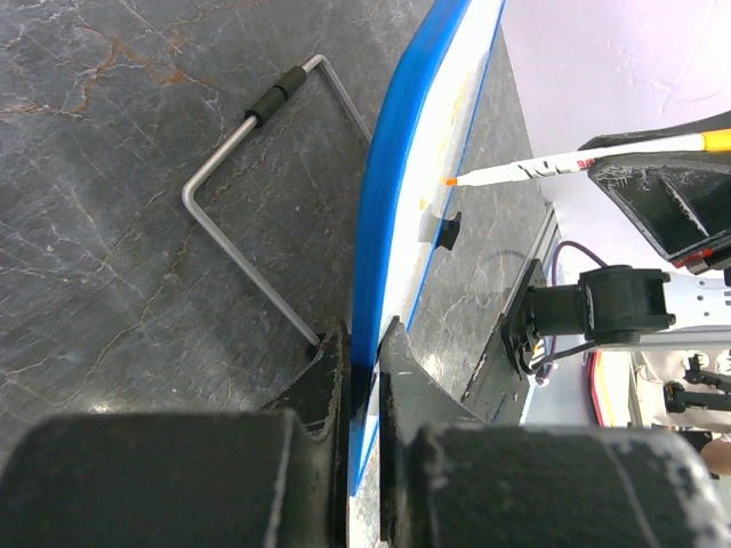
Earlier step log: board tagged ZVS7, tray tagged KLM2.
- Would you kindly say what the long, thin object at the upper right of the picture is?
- It is a white marker with an orange tip.
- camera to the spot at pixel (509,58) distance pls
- About 69.2 cm.
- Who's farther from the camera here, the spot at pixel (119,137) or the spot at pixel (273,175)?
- The spot at pixel (273,175).
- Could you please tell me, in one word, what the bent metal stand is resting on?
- Tabletop
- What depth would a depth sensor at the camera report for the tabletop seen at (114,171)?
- About 16.9 cm.
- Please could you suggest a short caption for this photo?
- Two robot arms at a whiteboard
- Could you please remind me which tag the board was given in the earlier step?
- ZVS7
